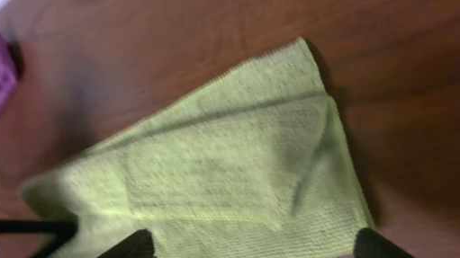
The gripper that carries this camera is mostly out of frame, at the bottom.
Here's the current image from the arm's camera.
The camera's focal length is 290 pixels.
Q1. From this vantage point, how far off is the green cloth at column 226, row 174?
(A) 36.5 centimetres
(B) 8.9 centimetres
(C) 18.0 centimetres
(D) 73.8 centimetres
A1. (C) 18.0 centimetres

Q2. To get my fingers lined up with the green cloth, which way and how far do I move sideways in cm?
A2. left: 1.5 centimetres

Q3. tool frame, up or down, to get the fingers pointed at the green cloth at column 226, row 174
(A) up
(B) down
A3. (B) down

